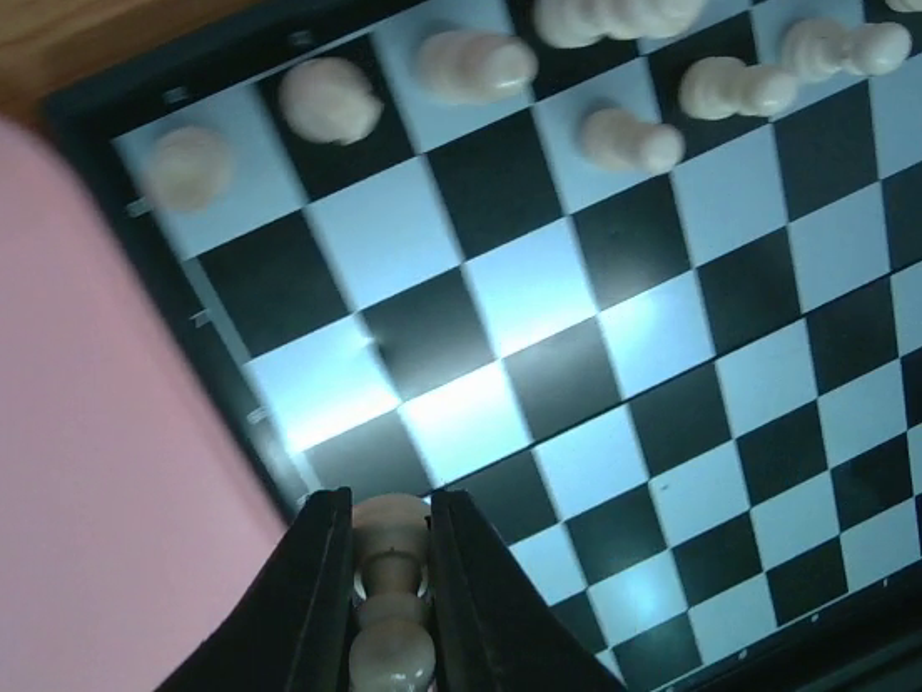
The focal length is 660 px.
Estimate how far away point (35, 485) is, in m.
0.188
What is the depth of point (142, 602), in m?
0.207
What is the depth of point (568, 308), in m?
0.186
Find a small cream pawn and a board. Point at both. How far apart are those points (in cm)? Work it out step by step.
Small cream pawn: at (719, 89), depth ~ 16.0 cm
Board: at (667, 373), depth ~ 19.9 cm
Difference in the image plane ~ 7.5 cm
Depth difference = 19.9 - 16.0 = 3.9 cm
Distance = sqrt(difference in the image plane**2 + depth difference**2) = sqrt(7.5**2 + 3.9**2) = 8.5 cm
